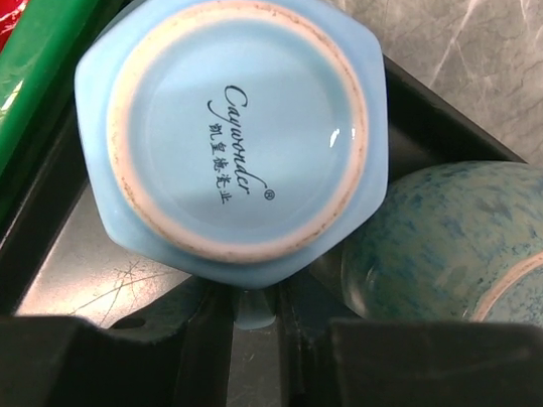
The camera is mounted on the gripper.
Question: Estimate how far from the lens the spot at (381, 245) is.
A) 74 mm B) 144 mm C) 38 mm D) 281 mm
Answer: B) 144 mm

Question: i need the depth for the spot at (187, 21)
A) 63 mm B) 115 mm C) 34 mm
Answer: A) 63 mm

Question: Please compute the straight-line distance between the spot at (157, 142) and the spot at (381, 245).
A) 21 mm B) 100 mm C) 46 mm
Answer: B) 100 mm

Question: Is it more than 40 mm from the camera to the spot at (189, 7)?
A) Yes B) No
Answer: A) Yes

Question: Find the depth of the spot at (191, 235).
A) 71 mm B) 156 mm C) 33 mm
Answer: A) 71 mm

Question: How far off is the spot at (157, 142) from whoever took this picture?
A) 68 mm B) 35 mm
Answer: A) 68 mm

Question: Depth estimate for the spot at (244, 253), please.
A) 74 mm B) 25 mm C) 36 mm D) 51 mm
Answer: A) 74 mm

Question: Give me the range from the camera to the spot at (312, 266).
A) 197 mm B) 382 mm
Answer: A) 197 mm

